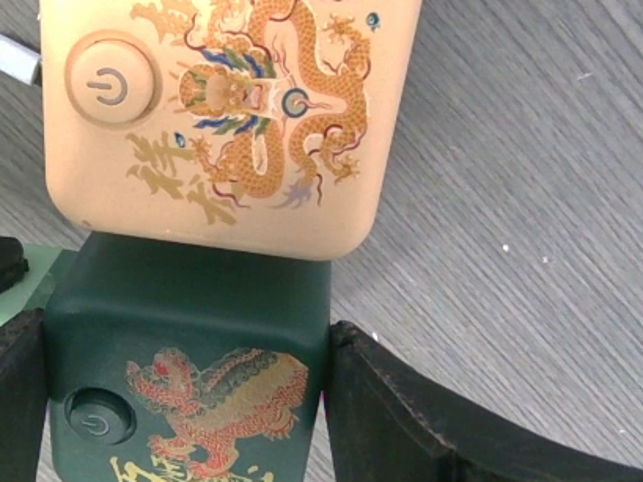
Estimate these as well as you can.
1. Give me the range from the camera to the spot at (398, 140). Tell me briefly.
About 19.4 centimetres.
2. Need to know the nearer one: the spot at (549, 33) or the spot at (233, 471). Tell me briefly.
The spot at (233, 471) is the nearer one.
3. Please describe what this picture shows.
Two rounded, boxy devices, one peach and one dark green, sit close together on a grey, streaked surface. Each has a round button and a decorative picture of a creature on it. Dark gripper fingers reach in on both sides of the green one.
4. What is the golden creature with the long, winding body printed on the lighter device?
A dragon.
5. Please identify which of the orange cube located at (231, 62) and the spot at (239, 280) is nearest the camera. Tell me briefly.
Should be the orange cube located at (231, 62).
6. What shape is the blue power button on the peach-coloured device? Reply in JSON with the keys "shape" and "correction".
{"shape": "round", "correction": "The power button is not blue; it is a peach colour like the device around it."}
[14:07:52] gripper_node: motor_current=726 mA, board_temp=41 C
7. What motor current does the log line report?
The log line reports a motor current of 726 mA.
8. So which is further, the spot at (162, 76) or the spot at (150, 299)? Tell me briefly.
The spot at (150, 299) sits farther back.
